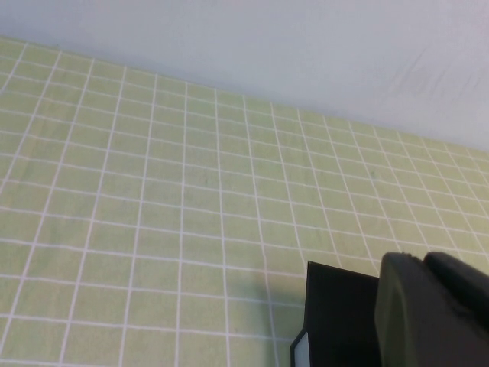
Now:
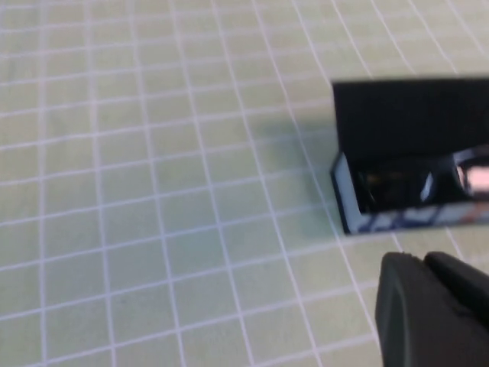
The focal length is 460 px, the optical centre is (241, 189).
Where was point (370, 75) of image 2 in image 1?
[340, 264]
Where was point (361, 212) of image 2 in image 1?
out of view
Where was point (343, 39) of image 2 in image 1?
[322, 226]
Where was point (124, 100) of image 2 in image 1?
[121, 226]
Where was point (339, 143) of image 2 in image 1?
[305, 319]
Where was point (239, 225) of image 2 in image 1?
out of view
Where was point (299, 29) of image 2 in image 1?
[287, 207]
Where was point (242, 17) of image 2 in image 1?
[242, 184]
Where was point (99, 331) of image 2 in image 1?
out of view
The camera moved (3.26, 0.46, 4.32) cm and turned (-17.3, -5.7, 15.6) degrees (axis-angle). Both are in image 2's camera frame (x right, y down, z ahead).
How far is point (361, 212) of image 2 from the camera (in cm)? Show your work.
Same point in image 1: out of view, so can't triangulate
Depth by eye ≈ 37.9 cm
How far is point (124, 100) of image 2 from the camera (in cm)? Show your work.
Same point in image 1: (121, 226)
Lens distortion: small
Corrected for the turn = (121, 226) rotated by (17.3, 5.7, -15.6) degrees = (163, 113)
Shift in x = 163 − 124 = 39 px
Pixels from centre = 163 − 241 = -78 px
Depth = (focal length × move right − pixels from centre × move ahead) / shift = (460 × 3.26 − (-78) × 4.32) / 39 = (1499.6 − (-336.96)) / 39 = 1836.56 / 39 = 47.1 cm
